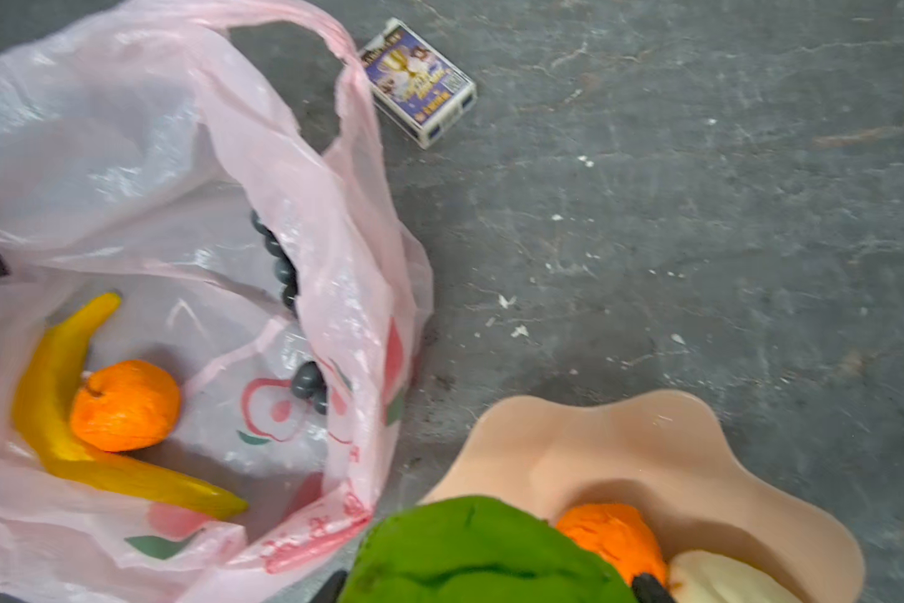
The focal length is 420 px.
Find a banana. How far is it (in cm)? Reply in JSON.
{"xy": [50, 381], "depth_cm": 27.2}
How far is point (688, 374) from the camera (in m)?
0.29
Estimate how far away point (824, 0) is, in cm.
36.8
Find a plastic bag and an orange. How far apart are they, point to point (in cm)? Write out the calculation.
Plastic bag: at (108, 142), depth ≈ 21.7 cm
Orange: at (130, 400), depth ≈ 26.2 cm
Gap in the image plane ≈ 13.3 cm
Depth gap = 26.2 − 21.7 = 4.5 cm
Straight-line distance = √(gap in the image plane² + depth gap²) = √(13.3² + 4.5²) = 14.0 cm
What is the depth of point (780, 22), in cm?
36.4
